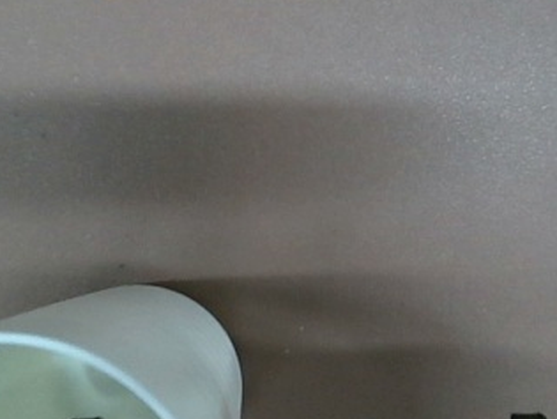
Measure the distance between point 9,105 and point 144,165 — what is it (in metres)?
0.04

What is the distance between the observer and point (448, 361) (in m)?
0.19

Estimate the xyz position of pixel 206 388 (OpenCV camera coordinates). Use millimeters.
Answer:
(-15, 37, 146)

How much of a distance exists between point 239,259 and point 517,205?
0.08 metres

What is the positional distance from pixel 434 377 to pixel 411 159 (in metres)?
0.06

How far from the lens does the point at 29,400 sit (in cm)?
19.5

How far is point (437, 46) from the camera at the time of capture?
18.4cm

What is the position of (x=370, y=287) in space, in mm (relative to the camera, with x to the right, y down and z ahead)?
(26, 22, 193)

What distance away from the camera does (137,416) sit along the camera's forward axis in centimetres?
20.3

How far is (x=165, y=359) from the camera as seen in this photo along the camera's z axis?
0.454 ft

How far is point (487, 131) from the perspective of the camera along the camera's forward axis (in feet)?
0.61

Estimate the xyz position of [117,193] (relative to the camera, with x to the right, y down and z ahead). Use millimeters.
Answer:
(-45, -5, 198)

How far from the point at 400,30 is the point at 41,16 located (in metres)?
0.10

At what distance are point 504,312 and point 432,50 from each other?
0.08 meters

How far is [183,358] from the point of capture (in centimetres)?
14.9

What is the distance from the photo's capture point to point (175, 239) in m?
0.20

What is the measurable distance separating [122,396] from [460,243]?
0.11 metres

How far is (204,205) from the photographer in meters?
0.20
